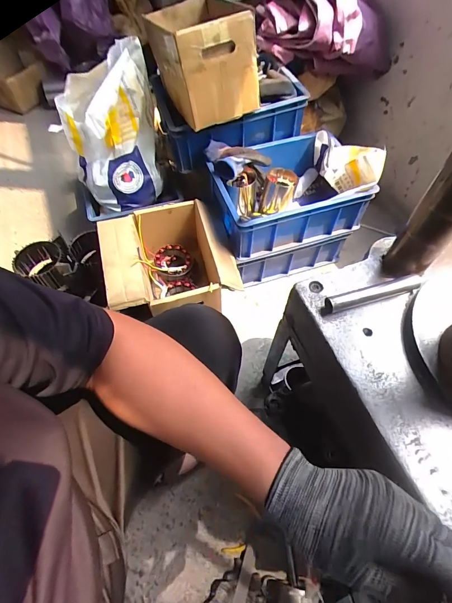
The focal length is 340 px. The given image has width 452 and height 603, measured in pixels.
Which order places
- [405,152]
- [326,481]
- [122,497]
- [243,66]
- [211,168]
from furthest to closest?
[405,152] > [211,168] > [243,66] > [122,497] > [326,481]

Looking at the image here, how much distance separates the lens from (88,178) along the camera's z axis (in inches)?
38.20

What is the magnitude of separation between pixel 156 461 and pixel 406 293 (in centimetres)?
43.6

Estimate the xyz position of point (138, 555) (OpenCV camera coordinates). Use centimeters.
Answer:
(-18.2, 52.9, 70.1)

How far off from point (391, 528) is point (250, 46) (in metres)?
0.865

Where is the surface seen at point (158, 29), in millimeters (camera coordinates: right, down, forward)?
(-155, -624, 774)

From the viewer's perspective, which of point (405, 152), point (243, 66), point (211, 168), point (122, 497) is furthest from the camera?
point (405, 152)

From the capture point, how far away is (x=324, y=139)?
98.5cm

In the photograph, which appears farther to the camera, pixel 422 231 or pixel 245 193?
pixel 245 193

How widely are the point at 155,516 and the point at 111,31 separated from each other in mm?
1885

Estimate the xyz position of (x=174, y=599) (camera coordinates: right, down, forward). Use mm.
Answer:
(-102, 591, 668)

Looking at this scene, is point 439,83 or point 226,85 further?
point 439,83

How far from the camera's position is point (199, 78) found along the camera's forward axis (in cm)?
74.7

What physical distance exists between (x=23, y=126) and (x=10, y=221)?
0.506 m

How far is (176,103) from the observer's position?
88.0cm

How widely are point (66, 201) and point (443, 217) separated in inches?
47.05

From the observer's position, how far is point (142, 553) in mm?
705

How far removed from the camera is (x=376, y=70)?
108.9 centimetres

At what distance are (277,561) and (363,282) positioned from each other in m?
0.597

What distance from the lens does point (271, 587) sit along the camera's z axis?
66.8 cm

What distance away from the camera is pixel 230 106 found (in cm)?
81.3

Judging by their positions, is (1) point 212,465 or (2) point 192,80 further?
(2) point 192,80

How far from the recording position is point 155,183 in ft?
3.295
